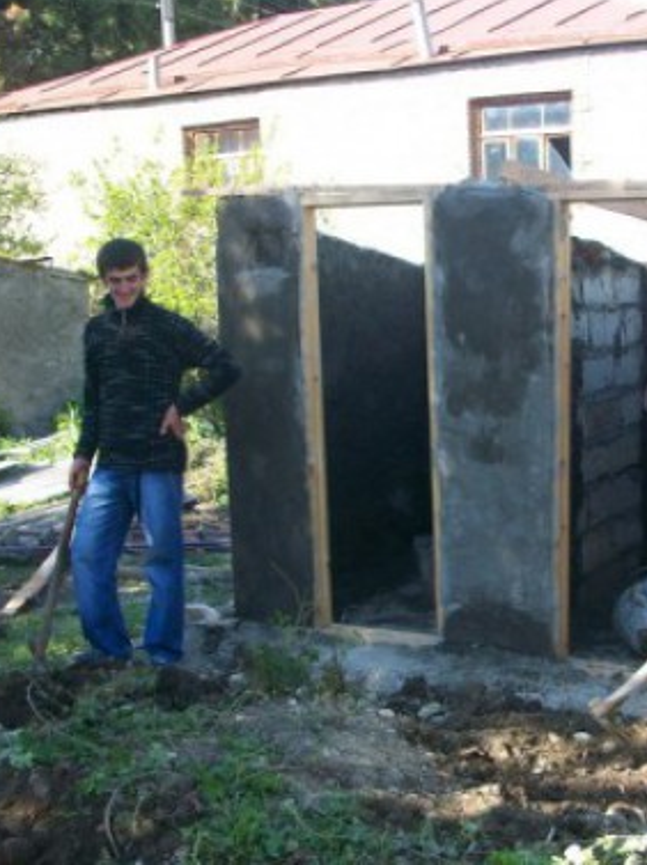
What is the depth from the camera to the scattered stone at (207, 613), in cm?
659.4
